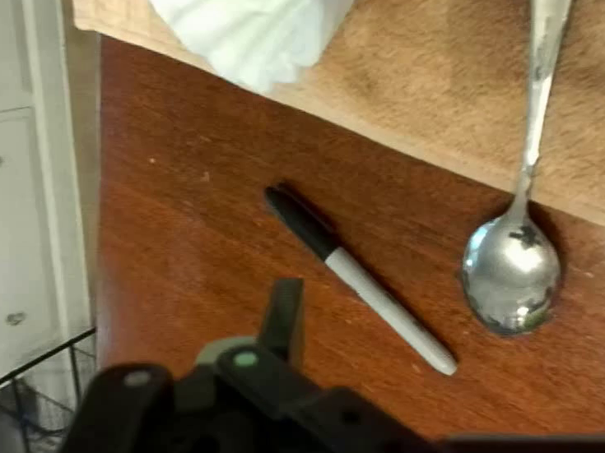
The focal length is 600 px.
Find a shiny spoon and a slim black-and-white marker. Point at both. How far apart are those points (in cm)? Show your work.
Shiny spoon: pixel (511, 264), depth ≈ 26.5 cm
Slim black-and-white marker: pixel (295, 214), depth ≈ 31.7 cm
Offset across the image ≈ 10.2 cm
Depth offset = 31.7 - 26.5 = 5.2 cm
Total distance = √(offset across the image² + depth offset²) = √(10.2² + 5.2²) = 11.4 cm
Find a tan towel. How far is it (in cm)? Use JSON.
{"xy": [416, 80], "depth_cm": 26.5}
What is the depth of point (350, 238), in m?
0.317
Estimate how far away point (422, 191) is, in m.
0.287
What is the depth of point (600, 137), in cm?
23.4
